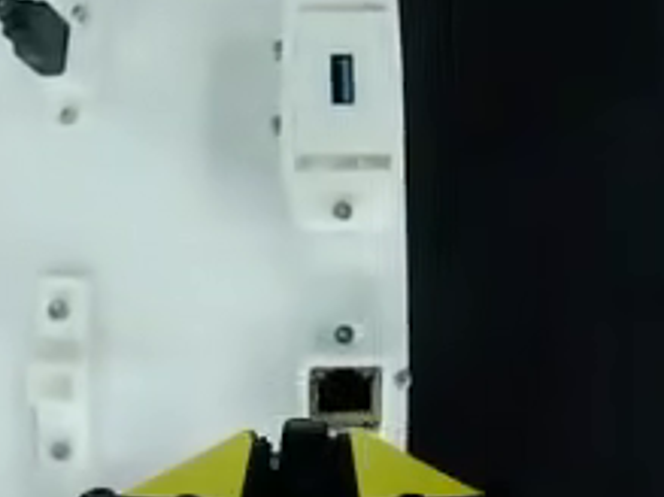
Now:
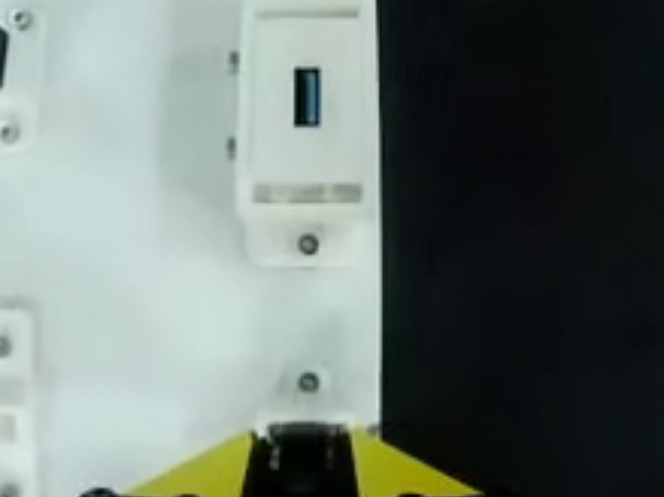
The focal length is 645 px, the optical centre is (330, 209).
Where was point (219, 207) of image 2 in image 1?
[265, 176]
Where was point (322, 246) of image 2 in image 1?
[355, 212]
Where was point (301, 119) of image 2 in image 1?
[337, 98]
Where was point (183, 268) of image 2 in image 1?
[230, 233]
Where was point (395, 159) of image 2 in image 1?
[417, 134]
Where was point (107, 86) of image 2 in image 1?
[158, 73]
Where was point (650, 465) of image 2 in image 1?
[654, 414]
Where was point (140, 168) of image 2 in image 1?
[190, 145]
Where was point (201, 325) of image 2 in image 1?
[247, 285]
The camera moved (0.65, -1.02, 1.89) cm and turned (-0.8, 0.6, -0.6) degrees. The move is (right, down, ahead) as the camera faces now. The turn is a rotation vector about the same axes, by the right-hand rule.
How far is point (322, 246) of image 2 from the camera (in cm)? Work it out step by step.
Match in image 1: (355, 212)
Lens distortion: small
With the camera's turn undone = (355, 212) rotated by (0.8, -0.6, 0.6) degrees = (348, 203)
Parallax in y = 203 - 246 = -43 px
Pixels from centre = 203 - 209 = -6 px
Depth = (focal length * move down - pixels from centre * move ahead) / parallax = (645 * (-1.02) - (-6) * 1.89) / (-43) = (-657.9 - (-11.34)) / (-43) = -646.56 / (-43) = 15.0 cm
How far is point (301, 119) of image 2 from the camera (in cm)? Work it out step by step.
Match in image 1: (337, 98)
Lens distortion: small
With the camera's turn undone = (337, 98) rotated by (0.8, -0.6, 0.6) degrees = (331, 89)
Parallax in x = 331 - 301 = 30 px
Pixels from centre = 331 - 330 = 1 px
Depth = (focal length * move right - pixels from centre * move ahead) / parallax = (645 * 0.65 - 1 * 1.89) / 30 = (419.25 - 1.89) / 30 = 417.36 / 30 = 13.9 cm
